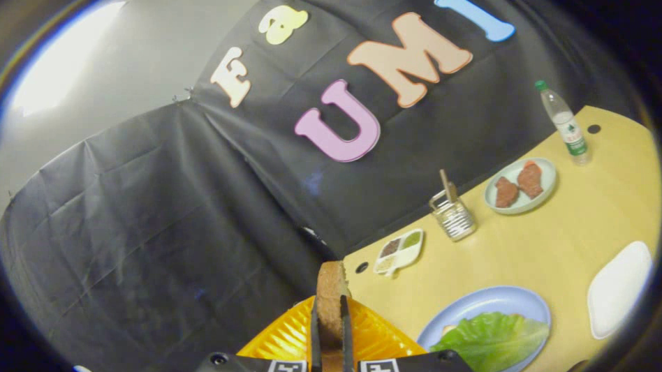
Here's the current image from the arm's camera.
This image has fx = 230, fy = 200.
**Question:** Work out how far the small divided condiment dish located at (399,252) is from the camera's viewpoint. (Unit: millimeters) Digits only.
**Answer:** 619

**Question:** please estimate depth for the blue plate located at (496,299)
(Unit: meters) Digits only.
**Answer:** 0.237

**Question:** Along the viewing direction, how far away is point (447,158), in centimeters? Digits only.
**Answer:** 72.0

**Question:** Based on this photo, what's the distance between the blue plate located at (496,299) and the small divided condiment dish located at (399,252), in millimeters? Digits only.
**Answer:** 388

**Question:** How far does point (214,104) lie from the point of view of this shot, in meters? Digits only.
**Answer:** 1.082

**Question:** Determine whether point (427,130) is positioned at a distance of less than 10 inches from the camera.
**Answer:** no

